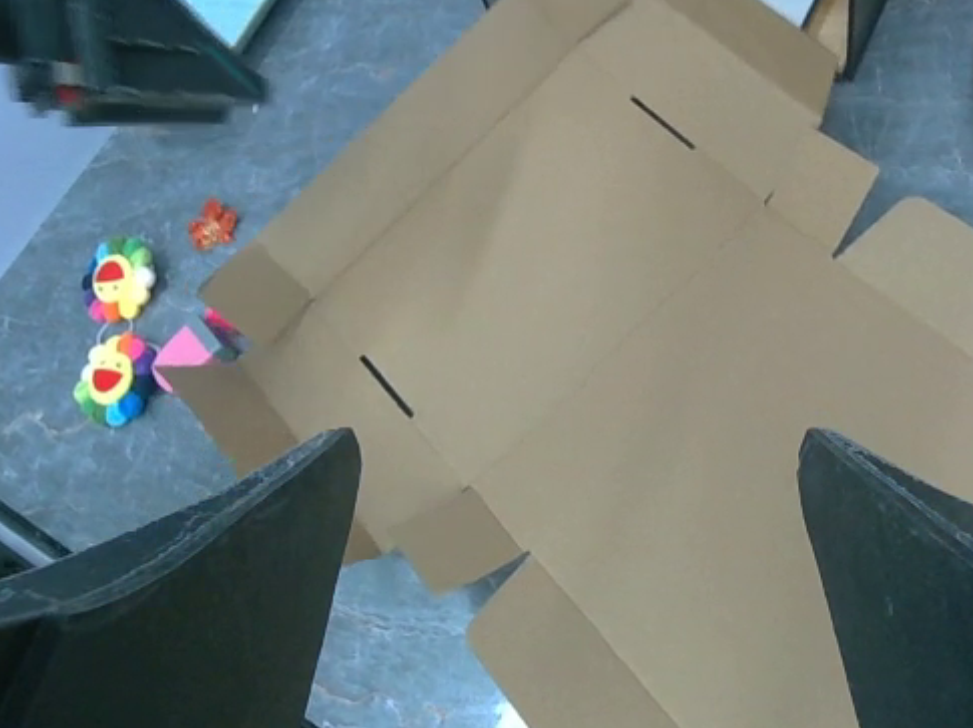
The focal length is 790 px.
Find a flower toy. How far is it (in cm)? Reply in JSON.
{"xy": [119, 279], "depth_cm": 62.0}
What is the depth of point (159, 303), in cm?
62.2
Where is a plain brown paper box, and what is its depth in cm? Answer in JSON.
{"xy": [564, 293], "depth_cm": 52.0}
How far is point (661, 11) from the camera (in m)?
0.523
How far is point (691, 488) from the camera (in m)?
0.441
